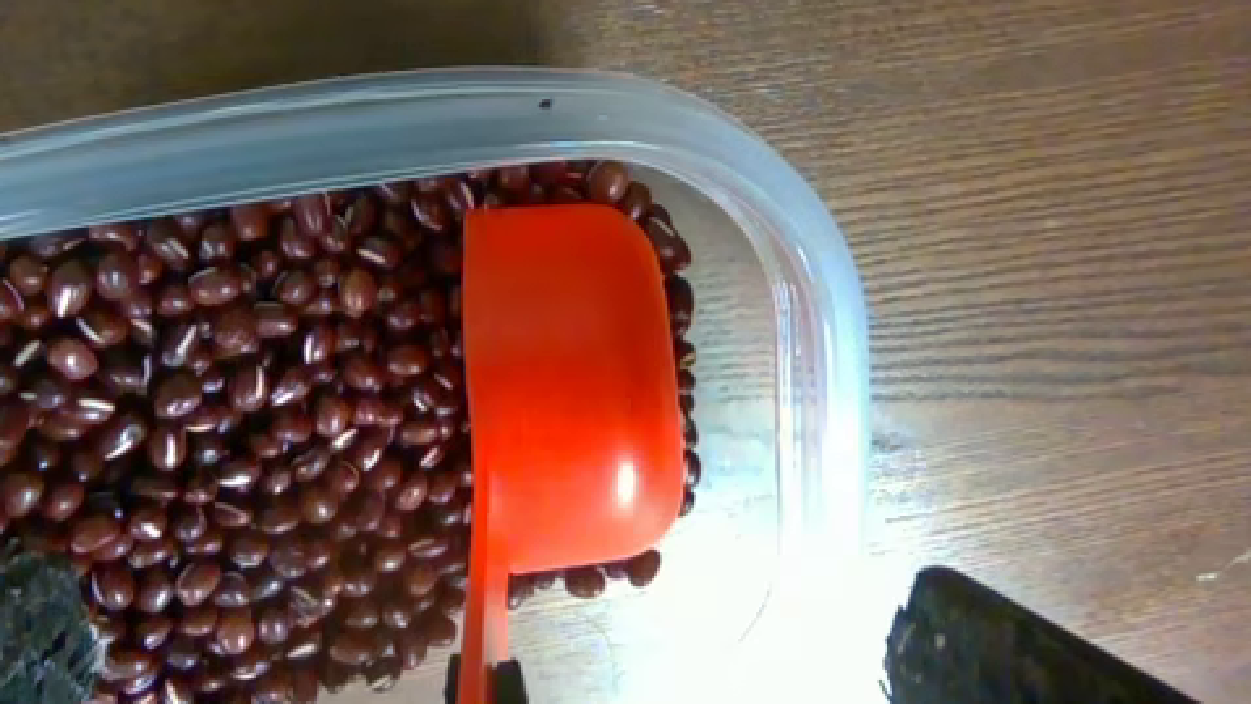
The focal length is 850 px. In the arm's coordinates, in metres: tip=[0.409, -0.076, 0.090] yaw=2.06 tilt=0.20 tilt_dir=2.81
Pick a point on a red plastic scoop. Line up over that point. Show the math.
Red plastic scoop: pixel (571, 388)
Going straight down, the gripper lands at: (456, 405)
Gap right in the image ~ 0.015 m
Gap up in the image ~ 0.011 m
Image right, in the arm's axes = (cos(yaw), sin(yaw)) = (cos(2.06), sin(2.06)) = (-0.470, 0.883)
Image up, in the arm's axes = (-sin(yaw), cos(yaw)) = (-0.883, -0.470)
Move = gap right * image right + gap up * image up = 0.015 * (-0.470, 0.883) + 0.011 * (-0.883, -0.470) = (-0.017, 0.008) m
Goal = tip + move = (0.409, -0.076) + (-0.017, 0.008) = (0.392, -0.068) m
Distance to move = sqrt((-0.017)**2 + 0.008**2) = 0.019 m
Lined up to begin with (within 0.02 m)? 0.019 < 0.02, so yes
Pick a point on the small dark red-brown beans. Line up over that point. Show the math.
Small dark red-brown beans: pixel (168, 425)
Going straight down, the gripper lands at: (456, 405)
Gap right in the image ~ -0.045 m
Gap up in the image ~ 0.003 m
Image right, in the arm's axes = (cos(yaw), sin(yaw)) = (cos(2.06), sin(2.06)) = (-0.470, 0.883)
Image up, in the arm's axes = (-sin(yaw), cos(yaw)) = (-0.883, -0.470)
Move = gap right * image right + gap up * image up = -0.045 * (-0.470, 0.883) + 0.003 * (-0.883, -0.470) = (0.019, -0.041) m
Goal = tip + move = (0.409, -0.076) + (0.019, -0.041) = (0.428, -0.117) m
Distance to move = sqrt(0.019**2 + (-0.041)**2) = 0.045 m
Lined up to begin with (within 0.02 m)? 0.045 >= 0.02, so no
